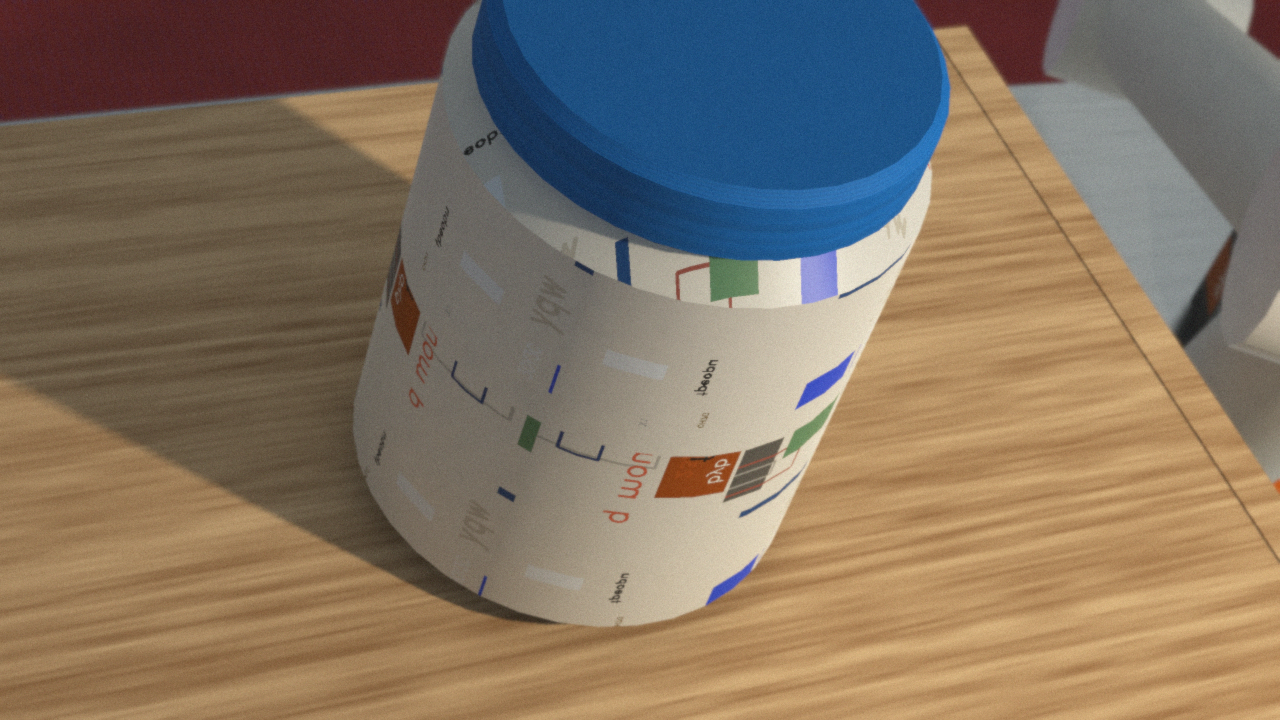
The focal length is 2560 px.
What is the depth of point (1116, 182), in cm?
129.4
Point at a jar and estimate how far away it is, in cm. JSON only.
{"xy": [639, 287], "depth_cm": 37.9}
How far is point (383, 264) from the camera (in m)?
0.493
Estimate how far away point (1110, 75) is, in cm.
110.8
